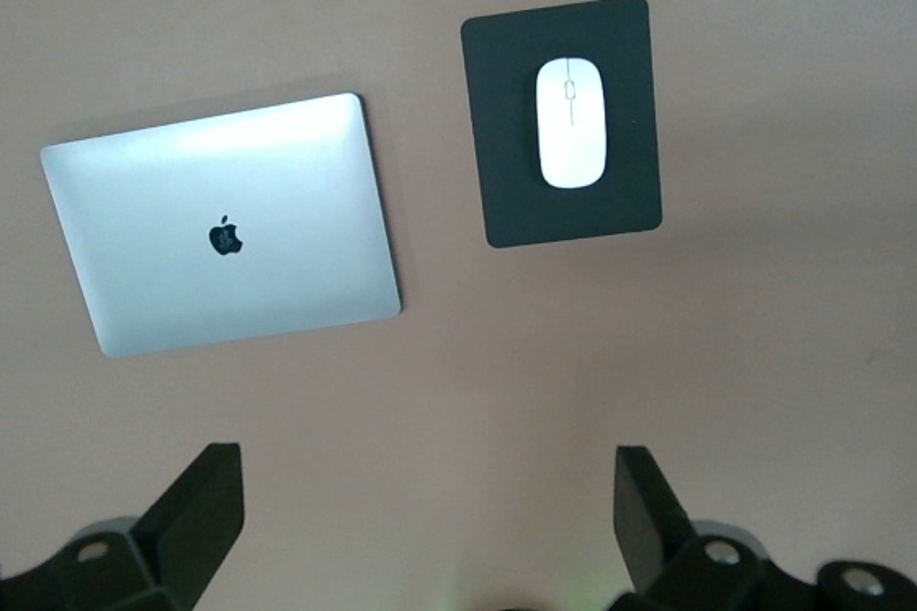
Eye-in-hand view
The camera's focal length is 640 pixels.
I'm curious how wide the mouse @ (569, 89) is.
59 mm

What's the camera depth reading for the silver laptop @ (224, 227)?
592 mm

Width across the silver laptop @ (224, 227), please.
210 mm

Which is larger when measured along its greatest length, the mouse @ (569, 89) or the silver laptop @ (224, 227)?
the silver laptop

